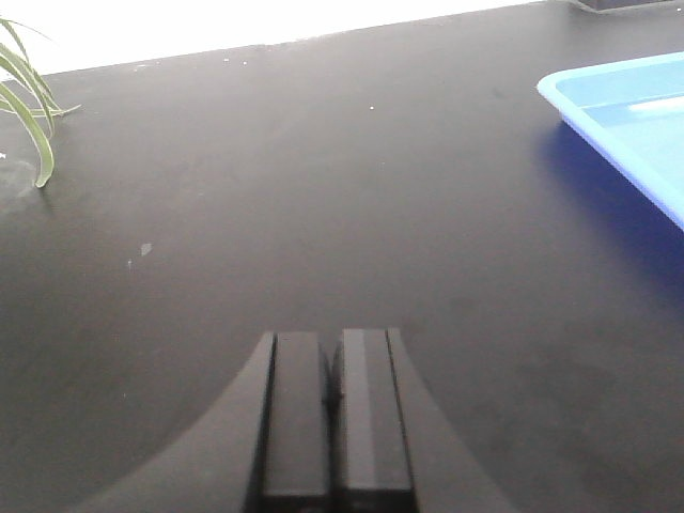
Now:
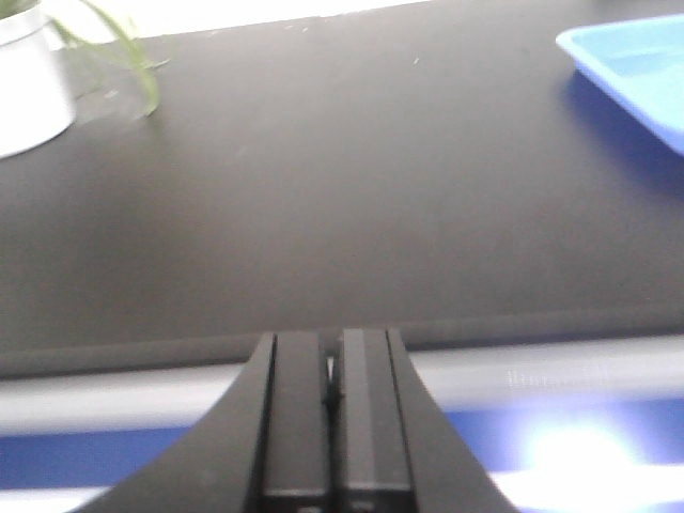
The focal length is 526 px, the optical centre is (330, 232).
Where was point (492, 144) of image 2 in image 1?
[470, 237]
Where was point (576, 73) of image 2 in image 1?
[561, 125]
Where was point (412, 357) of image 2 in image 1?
out of view
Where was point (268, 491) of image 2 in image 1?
on the gripper
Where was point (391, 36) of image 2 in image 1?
[342, 73]
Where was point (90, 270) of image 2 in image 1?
out of view
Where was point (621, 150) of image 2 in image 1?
[637, 248]
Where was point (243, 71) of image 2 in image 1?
[166, 120]
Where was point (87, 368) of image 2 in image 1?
out of view
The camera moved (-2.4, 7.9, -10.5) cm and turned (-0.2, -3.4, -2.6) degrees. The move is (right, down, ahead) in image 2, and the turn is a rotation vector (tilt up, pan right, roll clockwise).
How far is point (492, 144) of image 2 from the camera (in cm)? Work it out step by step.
In image 1: (470, 237)
Lens distortion: small
Without the rotation = (470, 237) rotated by (0.2, 3.4, 2.6) degrees = (504, 242)
Parallax in y = 242 - 144 = 98 px
Pixels from centre = 242 - 232 = 10 px
Depth = (focal length * move down - pixels from centre * move ahead) / parallax = (526 * 7.9 - 10 * (-10.5)) / 98 = (4155.4 - (-105)) / 98 = 4260.4 / 98 = 43.5 cm
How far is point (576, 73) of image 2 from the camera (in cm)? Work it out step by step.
In image 1: (561, 125)
Lens distortion: small
Without the rotation = (561, 125) rotated by (0.2, 3.4, 2.6) degrees = (604, 132)
Parallax in y = 132 - 73 = 59 px
Pixels from centre = 132 - 232 = -100 px
Depth = (focal length * move down - pixels from centre * move ahead) / parallax = (526 * 7.9 - (-100) * (-10.5)) / 59 = (4155.4 - 1050) / 59 = 3105.4 / 59 = 52.6 cm
